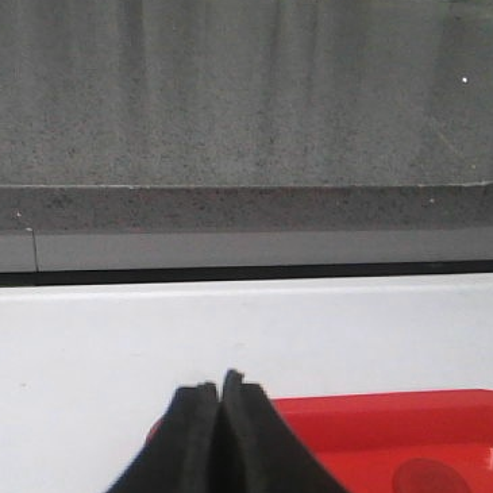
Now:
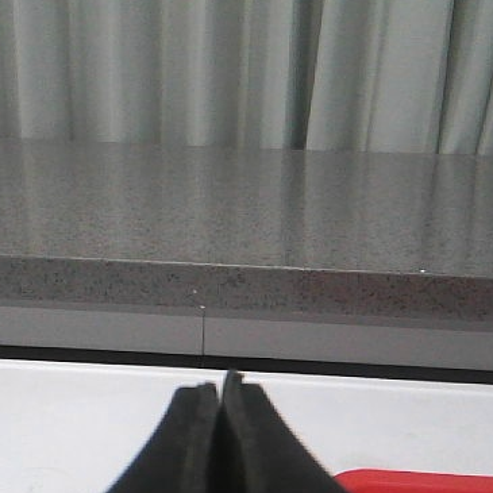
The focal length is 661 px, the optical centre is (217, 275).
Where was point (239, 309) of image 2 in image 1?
[69, 229]
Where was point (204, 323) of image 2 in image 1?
[33, 241]
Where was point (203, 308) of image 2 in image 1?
[29, 230]
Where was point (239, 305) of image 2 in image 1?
[68, 225]
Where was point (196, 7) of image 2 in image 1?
out of view
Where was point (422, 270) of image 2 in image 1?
[249, 181]
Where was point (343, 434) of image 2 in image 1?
[177, 351]
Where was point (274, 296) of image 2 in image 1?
[104, 214]
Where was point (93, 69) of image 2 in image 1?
out of view
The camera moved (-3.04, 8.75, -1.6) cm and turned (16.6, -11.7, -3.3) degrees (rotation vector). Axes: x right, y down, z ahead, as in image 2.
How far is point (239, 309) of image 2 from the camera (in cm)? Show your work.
Match in image 1: (69, 229)
Lens distortion: small
Without the rotation = (69, 229) rotated by (-16.6, 11.7, 3.3) degrees = (203, 418)
Shift in y = 418 - 309 = 109 px
Pixels from centre = 418 - 275 = 143 px
Depth = (focal length * move down - pixels from centre * move ahead) / shift = (661 * 8.75 - 143 * (-1.6)) / 109 = (5783.75 - (-228.8)) / 109 = 6012.55 / 109 = 55.2 cm
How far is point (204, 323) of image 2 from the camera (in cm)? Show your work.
Match in image 1: (33, 241)
Lens distortion: small
Without the rotation = (33, 241) rotated by (-16.6, 11.7, 3.3) degrees = (167, 427)
Shift in y = 427 - 323 = 104 px
Pixels from centre = 427 - 275 = 152 px
Depth = (focal length * move down - pixels from centre * move ahead) / shift = (661 * 8.75 - 152 * (-1.6)) / 104 = (5783.75 - (-243.2)) / 104 = 6026.95 / 104 = 58.0 cm
